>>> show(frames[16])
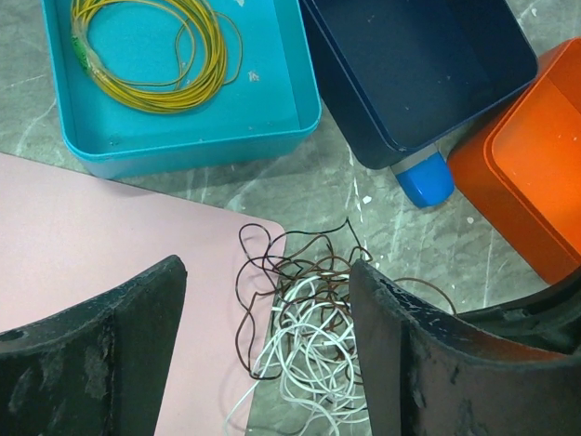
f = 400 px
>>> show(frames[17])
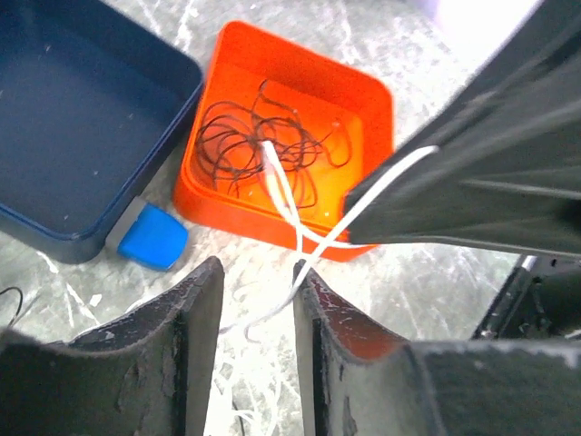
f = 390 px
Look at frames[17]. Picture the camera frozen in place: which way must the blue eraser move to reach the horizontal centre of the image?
Right.
